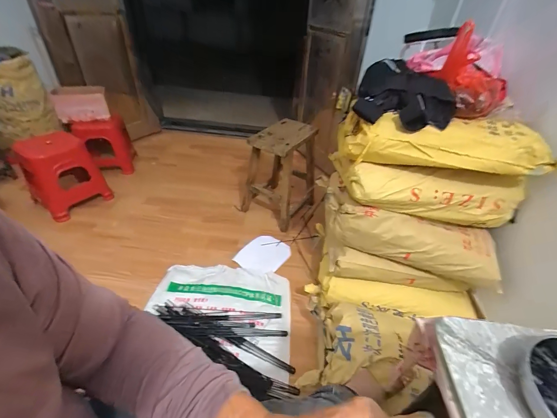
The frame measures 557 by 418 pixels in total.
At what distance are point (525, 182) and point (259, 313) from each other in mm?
1176

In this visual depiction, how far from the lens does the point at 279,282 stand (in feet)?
4.412

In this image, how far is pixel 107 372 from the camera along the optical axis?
0.252 meters

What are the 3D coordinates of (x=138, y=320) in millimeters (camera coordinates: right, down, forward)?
(-147, 117, 295)

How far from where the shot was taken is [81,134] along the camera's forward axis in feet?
7.541

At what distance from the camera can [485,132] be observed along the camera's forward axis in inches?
36.55

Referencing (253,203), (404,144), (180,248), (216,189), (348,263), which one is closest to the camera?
(404,144)

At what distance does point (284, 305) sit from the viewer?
1262mm

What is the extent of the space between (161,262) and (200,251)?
8.47 inches

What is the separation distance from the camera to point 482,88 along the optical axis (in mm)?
985

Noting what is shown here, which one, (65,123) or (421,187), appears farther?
(65,123)

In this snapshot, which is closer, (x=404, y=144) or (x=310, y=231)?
(x=404, y=144)

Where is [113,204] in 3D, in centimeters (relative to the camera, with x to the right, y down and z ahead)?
(-117.2, -3.5, 198.4)

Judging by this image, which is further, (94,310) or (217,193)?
(217,193)

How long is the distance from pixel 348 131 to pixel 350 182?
0.612ft

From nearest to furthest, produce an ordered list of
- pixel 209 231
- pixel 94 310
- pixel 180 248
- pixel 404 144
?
pixel 94 310 < pixel 404 144 < pixel 180 248 < pixel 209 231

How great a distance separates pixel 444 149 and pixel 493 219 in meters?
0.384

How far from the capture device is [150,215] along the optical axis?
6.039 ft

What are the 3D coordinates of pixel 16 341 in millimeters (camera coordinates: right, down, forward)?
(-153, 78, 164)

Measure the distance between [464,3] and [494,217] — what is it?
4.547 ft

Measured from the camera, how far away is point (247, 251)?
153.4cm

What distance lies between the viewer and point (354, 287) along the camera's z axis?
118.6 centimetres

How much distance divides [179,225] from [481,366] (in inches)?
63.92
